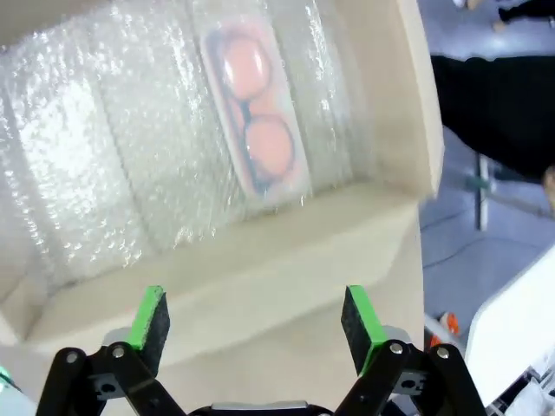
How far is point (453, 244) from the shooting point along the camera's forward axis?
5.456ft

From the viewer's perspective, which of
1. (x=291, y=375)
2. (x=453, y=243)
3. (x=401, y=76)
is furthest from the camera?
(x=453, y=243)

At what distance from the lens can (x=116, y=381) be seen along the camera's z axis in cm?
8.3

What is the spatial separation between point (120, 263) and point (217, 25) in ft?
0.761

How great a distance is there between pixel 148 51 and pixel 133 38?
2.0 centimetres

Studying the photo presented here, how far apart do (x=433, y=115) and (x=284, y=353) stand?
319mm

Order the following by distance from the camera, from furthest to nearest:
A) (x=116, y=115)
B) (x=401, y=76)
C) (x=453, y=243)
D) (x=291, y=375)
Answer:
(x=453, y=243), (x=291, y=375), (x=116, y=115), (x=401, y=76)

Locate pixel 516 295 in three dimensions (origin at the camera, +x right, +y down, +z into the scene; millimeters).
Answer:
(547, 185, 557)

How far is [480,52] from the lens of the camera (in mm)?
1382

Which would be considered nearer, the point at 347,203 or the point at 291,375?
the point at 347,203

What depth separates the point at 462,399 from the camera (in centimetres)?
6.8

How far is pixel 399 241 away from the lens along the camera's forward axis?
0.279m

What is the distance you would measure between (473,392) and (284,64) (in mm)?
259

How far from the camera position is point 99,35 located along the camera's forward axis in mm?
210

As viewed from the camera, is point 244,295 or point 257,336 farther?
point 257,336

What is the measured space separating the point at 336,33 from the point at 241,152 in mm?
141

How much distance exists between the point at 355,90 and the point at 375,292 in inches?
9.97

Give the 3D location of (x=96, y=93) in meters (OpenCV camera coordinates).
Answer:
(-0.157, -0.105, 0.227)

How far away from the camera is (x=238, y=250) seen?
24.7 centimetres

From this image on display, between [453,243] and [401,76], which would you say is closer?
[401,76]

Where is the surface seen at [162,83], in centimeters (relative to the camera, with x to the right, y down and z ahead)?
(-9.9, -11.2, 24.1)

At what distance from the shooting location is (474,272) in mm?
1810

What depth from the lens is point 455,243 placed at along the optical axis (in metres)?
1.665
